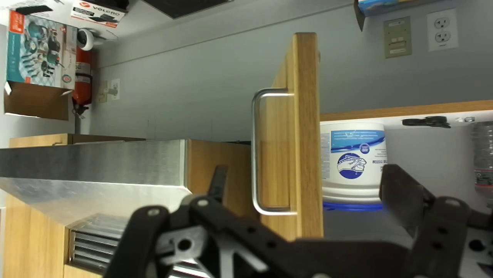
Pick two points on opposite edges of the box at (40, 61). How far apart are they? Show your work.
Physical size ≈ 42.7 cm
Edges: (36, 116), (44, 19)
Size in pixels = √((44 − 36)² + (116 − 19)²) = 97 px
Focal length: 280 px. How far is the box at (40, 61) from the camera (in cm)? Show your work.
Depth = focal length × physical size / size in pixels = 280 × 42.7 / 97 = 123.3 cm
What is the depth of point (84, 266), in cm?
100.3
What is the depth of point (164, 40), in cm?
131.3
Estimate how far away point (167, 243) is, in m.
0.110
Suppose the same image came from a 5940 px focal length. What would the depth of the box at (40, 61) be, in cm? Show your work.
Depth = focal length × physical size / size in pixels = 5940 × 42.7 / 97 = 2614.8 cm
